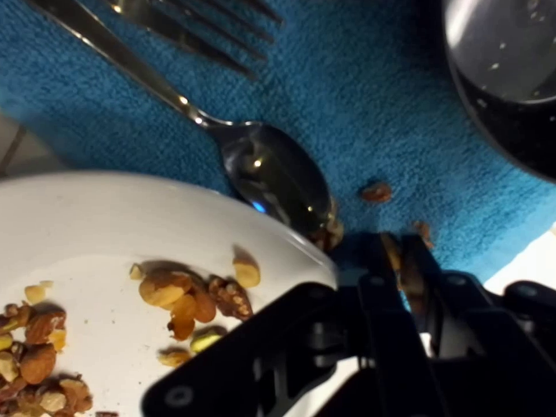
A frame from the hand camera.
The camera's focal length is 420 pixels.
Give the depth of the point at [125, 232] relative to the camera. [mm] Just the number.
156
What's the straight distance from the point at [185, 235] over to the point at [125, 232]? [mm] Just the number.
21
Work out how far the point at [164, 47] is from the camera's viewpoint. [mm] Just the number.
142
Can you tell if the point at [185, 235] is more than 99 millimetres away from the camera? Write 1 for yes and 0 for no.
1
depth of the point at [191, 91]
[mm] Just the number.
148
The point at [480, 153]: less than 90 millimetres from camera? Write 1 for yes and 0 for no.
0
Give the depth of the point at [0, 143] relative to the camera. [mm] Just the number.
160
